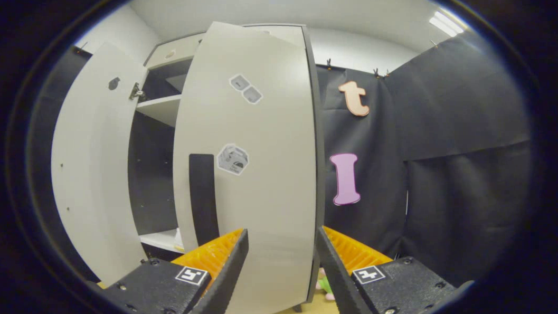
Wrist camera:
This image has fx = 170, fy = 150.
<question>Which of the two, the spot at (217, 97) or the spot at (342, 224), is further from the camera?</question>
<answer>The spot at (342, 224) sits farther back.</answer>
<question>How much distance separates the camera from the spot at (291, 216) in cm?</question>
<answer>Its depth is about 29.7 cm.</answer>
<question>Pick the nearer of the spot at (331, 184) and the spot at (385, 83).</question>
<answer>That's the spot at (331, 184).</answer>
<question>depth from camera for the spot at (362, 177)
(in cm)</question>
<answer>Maybe 83.5 cm.</answer>
